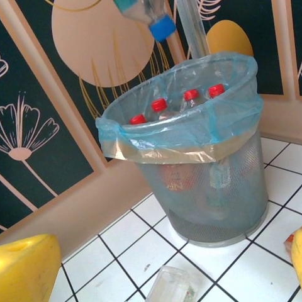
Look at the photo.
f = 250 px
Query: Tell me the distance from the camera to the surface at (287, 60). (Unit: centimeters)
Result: 55.2 cm
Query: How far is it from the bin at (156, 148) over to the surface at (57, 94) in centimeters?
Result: 36.2 cm
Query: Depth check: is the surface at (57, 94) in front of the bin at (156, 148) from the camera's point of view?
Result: No
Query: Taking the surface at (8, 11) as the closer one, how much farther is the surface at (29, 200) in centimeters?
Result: 9.7 cm
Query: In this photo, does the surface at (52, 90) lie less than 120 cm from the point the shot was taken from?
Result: Yes
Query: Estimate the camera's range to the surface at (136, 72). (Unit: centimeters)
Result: 66.6 cm
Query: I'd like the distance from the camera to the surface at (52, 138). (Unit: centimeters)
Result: 59.3 cm
